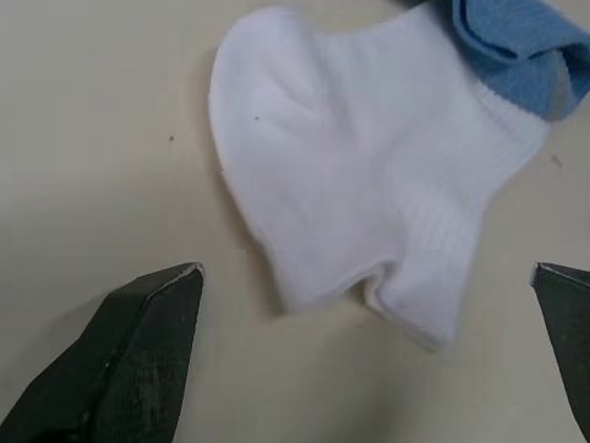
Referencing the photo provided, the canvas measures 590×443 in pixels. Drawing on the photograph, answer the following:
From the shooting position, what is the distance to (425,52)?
186 millimetres

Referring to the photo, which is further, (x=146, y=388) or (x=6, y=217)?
(x=6, y=217)

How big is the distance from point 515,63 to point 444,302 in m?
0.119

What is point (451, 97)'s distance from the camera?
18.3 centimetres

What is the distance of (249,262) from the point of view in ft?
0.363

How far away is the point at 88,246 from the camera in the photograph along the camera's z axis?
97mm

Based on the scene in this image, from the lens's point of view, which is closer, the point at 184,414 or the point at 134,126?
the point at 184,414

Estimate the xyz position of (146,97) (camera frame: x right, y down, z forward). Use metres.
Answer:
(-0.035, -0.029, 0.116)

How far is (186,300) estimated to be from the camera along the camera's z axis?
91 mm

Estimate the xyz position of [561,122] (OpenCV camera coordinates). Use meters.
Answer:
(0.130, -0.048, 0.227)

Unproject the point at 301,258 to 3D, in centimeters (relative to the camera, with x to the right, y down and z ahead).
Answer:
(0.2, 0.9, 11.6)

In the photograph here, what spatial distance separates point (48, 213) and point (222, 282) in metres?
0.037

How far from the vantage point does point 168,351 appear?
80mm

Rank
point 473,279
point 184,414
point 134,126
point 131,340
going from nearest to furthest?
point 131,340 → point 184,414 → point 134,126 → point 473,279

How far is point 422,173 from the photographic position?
15.5 cm

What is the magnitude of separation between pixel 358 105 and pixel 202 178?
60mm

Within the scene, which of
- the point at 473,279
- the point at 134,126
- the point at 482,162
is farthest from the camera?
the point at 482,162

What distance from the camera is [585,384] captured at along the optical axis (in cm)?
7.8

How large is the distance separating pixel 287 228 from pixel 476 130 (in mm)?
105

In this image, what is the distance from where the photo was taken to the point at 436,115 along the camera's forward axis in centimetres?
17.3

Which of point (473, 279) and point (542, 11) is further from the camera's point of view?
point (542, 11)

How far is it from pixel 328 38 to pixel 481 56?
0.079 meters

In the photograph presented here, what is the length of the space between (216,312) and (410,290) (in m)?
0.055
